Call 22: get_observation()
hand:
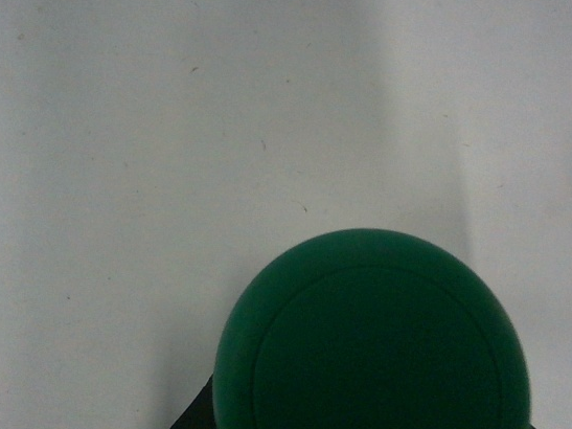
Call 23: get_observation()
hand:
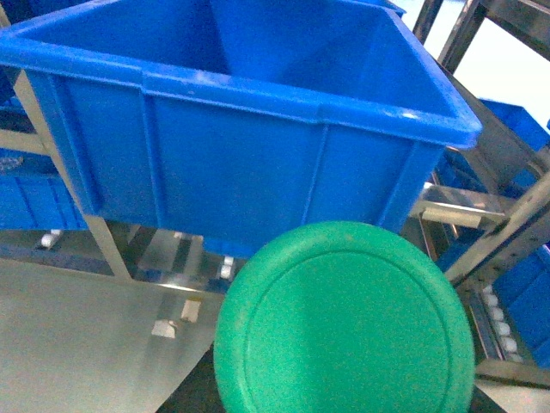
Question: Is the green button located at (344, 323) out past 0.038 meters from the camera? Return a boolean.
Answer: true

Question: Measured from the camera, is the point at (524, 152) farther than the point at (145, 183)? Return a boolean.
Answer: true

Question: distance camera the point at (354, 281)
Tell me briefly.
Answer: Estimated at 0.068 meters.

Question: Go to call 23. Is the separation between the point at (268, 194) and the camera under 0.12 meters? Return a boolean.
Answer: false

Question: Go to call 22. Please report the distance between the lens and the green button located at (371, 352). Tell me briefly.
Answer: About 0.063 meters from the camera.

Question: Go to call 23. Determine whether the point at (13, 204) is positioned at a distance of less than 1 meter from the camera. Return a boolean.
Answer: true

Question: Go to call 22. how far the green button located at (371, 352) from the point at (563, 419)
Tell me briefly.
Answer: 0.093 meters

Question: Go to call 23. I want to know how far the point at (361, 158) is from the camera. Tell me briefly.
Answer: I'd estimate 0.266 meters.

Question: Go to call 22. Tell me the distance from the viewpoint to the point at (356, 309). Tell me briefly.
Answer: I'd say 0.064 meters.

